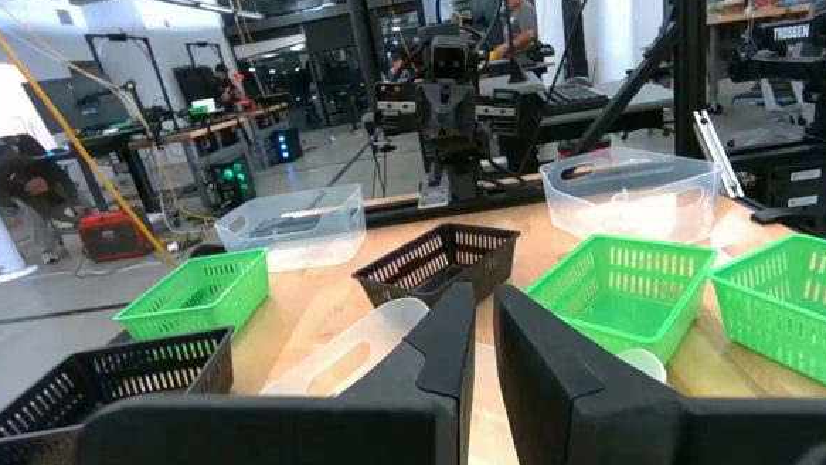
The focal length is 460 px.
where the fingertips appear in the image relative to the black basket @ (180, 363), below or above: above
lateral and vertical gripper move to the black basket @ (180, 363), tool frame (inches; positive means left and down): 9.6, 7.7
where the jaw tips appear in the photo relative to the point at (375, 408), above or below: above
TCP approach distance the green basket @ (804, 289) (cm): 24.3
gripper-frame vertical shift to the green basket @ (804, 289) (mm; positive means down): 122
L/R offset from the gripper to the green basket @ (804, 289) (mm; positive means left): -291
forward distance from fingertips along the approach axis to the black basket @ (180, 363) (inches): 9.5
